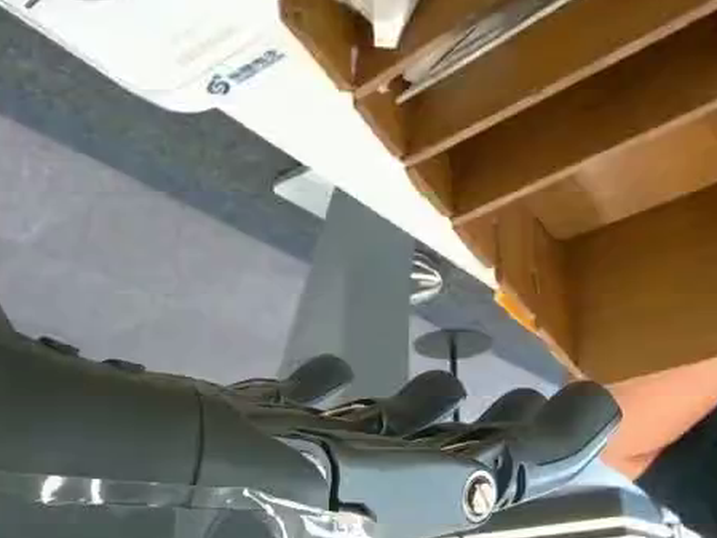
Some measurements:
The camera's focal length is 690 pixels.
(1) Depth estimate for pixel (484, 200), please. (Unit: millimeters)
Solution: Depth: 222mm.
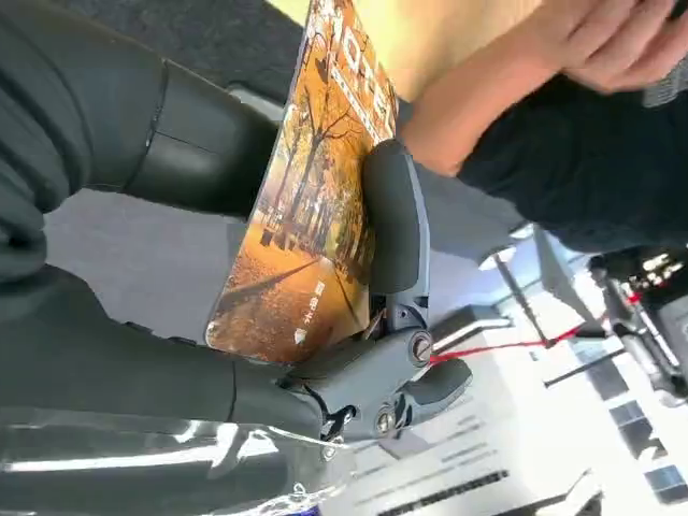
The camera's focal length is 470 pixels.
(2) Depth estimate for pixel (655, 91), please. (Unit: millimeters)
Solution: Depth: 662mm.
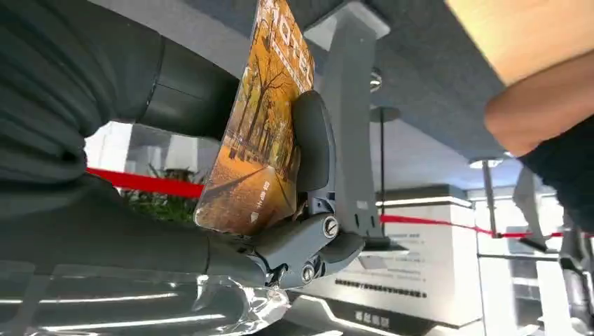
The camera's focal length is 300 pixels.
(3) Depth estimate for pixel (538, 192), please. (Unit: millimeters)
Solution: Depth: 3293mm.
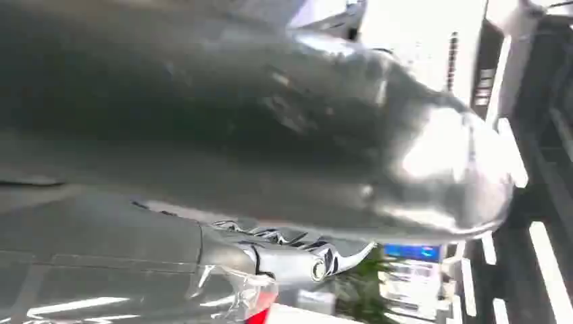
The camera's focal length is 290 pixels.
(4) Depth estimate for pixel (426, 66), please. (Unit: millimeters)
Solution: Depth: 6036mm.
